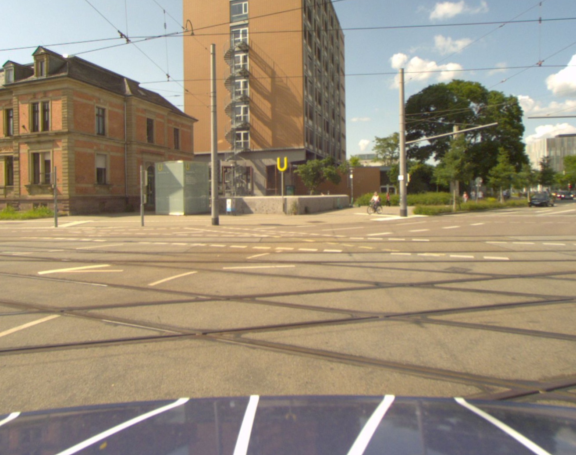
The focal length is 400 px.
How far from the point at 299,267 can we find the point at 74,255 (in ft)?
21.4

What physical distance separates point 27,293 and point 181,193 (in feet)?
78.0

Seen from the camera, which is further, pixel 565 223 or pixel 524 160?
pixel 524 160

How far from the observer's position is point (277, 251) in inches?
479

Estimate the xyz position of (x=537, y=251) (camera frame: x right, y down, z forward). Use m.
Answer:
(6.95, 0.64, 11.98)

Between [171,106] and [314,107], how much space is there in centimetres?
2305

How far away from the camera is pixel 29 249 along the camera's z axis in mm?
12262

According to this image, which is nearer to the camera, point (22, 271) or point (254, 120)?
point (22, 271)

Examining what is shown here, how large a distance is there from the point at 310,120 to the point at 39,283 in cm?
5231

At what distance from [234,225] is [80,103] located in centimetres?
1797

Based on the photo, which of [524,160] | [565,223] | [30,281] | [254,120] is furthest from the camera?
[524,160]

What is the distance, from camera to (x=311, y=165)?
51488mm

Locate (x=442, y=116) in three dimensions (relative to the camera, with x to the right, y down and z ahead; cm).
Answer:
(2445, -1792, 6506)

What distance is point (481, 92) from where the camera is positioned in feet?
218

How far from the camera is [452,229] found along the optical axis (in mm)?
20938

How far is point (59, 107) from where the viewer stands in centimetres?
2931

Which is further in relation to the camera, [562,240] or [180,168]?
[180,168]

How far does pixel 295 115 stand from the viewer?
52.5 meters

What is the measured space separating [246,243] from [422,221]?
18.9m

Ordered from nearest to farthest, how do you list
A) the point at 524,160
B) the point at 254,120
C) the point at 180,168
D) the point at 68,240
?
1. the point at 68,240
2. the point at 180,168
3. the point at 254,120
4. the point at 524,160

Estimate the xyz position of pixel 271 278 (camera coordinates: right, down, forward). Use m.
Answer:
(-0.38, 1.02, 8.32)

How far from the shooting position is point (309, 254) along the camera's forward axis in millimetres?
11609

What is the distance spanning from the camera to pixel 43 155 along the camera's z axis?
99.1 feet
